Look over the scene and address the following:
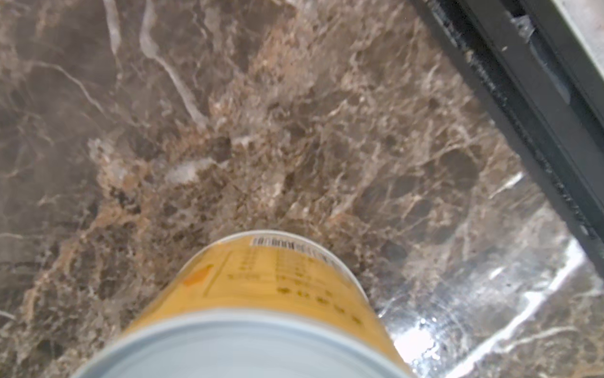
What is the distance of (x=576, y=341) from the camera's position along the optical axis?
0.12 metres

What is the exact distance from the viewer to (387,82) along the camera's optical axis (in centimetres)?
10.5

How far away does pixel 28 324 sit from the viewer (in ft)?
0.33

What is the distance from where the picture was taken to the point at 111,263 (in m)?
0.10

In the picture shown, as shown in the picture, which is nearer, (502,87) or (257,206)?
(257,206)

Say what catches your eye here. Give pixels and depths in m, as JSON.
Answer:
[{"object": "marble", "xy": [3, 136], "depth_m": 0.097}]

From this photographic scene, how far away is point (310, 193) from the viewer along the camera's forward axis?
0.10 m

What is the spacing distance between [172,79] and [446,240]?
0.327 ft

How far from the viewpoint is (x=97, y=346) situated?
0.10 metres

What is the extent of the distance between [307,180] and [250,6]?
52 millimetres

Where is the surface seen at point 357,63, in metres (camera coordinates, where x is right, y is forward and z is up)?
(0.016, 0.104, 0.035)

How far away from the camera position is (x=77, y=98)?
0.321ft

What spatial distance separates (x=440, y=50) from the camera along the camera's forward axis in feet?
0.35

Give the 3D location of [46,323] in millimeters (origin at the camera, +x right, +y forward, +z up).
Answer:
(-91, 101, -45)

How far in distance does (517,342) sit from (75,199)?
15.5cm

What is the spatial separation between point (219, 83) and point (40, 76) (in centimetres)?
5.8

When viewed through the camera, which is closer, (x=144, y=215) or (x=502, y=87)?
(x=144, y=215)
